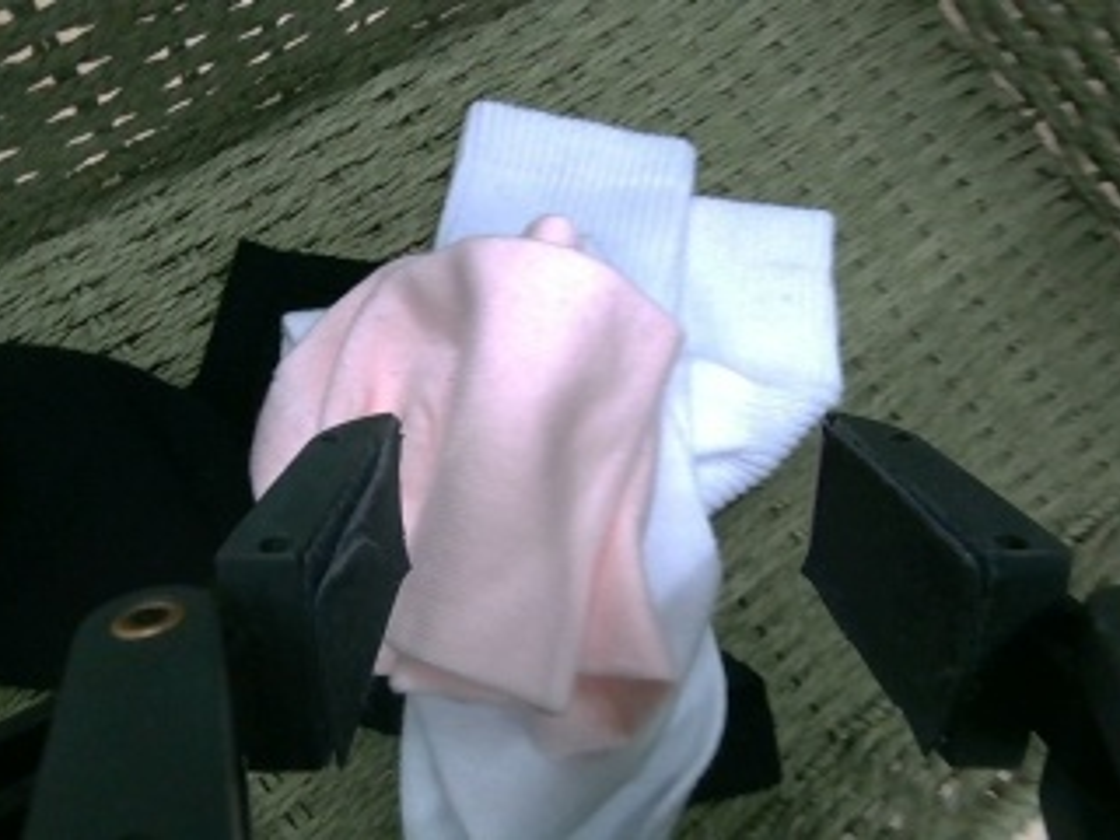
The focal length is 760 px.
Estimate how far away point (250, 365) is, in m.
0.20
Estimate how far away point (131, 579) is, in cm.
18.1
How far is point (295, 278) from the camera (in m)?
0.21
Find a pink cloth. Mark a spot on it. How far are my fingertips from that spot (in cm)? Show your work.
Where the fingertips would meet: at (600, 470), depth ≈ 11.4 cm
Pink cloth: at (495, 341), depth ≈ 14.3 cm
Ahead = object depth - fingertip depth = 14.3 - 11.4 = 2.9 cm
Right of the fingertips ≈ -1.7 cm
Down from the fingertips ≈ -2.2 cm
Straight-line distance = sqrt(ahead^2 + right^2 + down^2) = sqrt(2.9^2 + (-1.7)^2 + (-2.2)^2) = 4.0 cm
